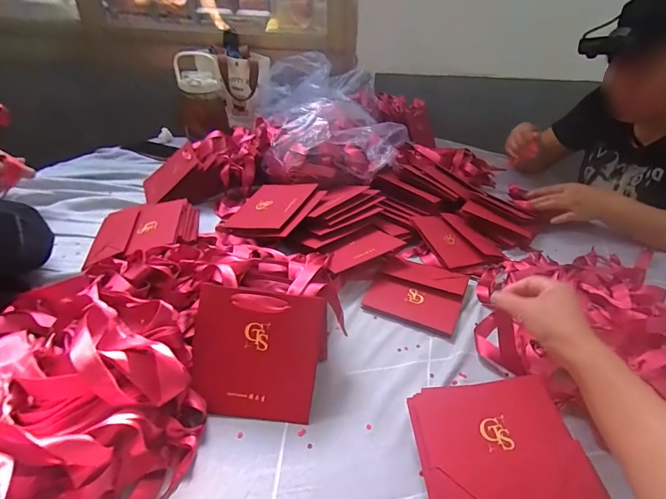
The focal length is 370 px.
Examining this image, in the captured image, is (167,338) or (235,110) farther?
(235,110)

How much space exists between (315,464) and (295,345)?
0.120 metres

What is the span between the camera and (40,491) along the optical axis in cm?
33.0

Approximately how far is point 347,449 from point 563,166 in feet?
3.325

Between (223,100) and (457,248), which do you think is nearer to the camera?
(457,248)

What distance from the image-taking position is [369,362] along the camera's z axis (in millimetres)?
482

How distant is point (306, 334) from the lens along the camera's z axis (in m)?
0.419

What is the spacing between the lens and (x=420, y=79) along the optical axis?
4.495 feet

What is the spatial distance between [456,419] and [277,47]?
1316mm

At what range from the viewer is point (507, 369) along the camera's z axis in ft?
1.477

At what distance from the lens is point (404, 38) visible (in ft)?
4.247

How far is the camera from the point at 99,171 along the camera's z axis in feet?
3.175

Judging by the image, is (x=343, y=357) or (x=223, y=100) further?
(x=223, y=100)

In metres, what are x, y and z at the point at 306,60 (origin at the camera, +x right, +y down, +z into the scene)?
(-0.077, -0.579, 1.155)

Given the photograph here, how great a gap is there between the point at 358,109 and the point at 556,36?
813 mm

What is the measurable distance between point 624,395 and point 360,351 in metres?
0.293

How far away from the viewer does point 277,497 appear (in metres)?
0.356

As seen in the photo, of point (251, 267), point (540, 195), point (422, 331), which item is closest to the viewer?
point (251, 267)

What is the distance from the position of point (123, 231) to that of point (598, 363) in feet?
2.312

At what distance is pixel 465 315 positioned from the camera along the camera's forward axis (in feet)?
1.784

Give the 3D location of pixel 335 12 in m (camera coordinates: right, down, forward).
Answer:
(0.011, -0.775, 1.225)

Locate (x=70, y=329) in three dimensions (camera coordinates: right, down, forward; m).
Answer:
(-0.278, 0.086, 0.432)

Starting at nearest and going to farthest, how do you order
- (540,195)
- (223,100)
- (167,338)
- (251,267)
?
(167,338) → (251,267) → (540,195) → (223,100)
